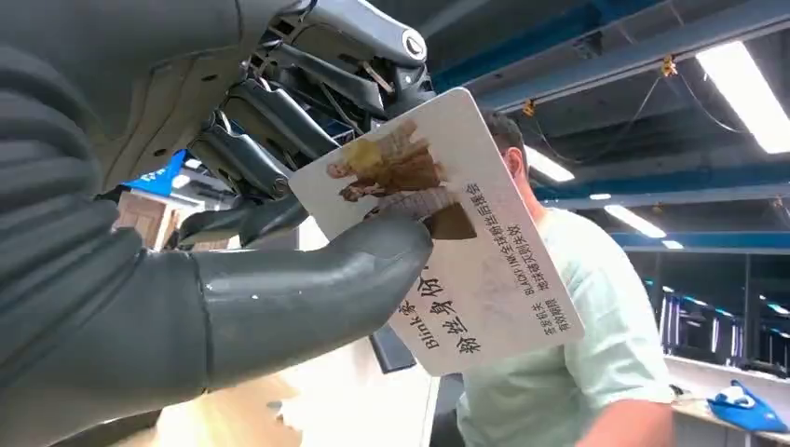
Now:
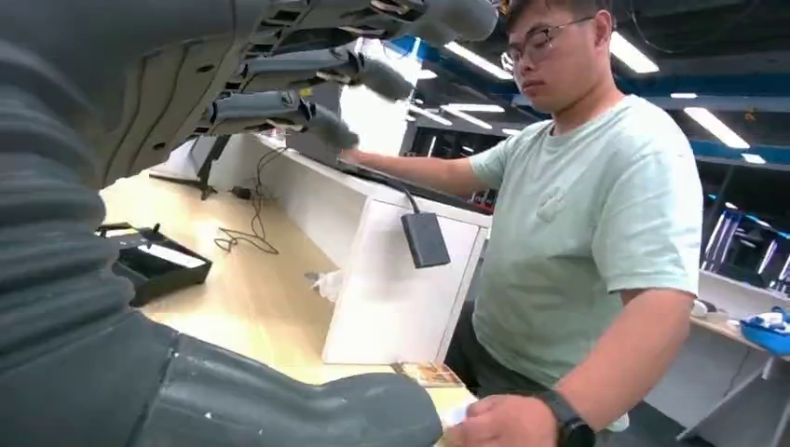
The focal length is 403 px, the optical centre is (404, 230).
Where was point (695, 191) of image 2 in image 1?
[620, 271]
